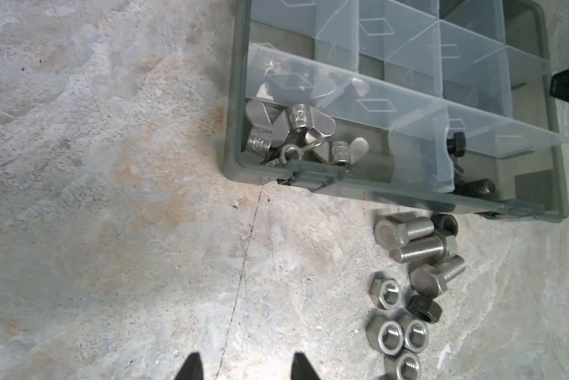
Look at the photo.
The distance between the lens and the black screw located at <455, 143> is 0.252 m.
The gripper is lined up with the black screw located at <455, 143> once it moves 0.181 m right and 0.013 m up.
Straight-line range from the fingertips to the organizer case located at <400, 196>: 0.165 m.
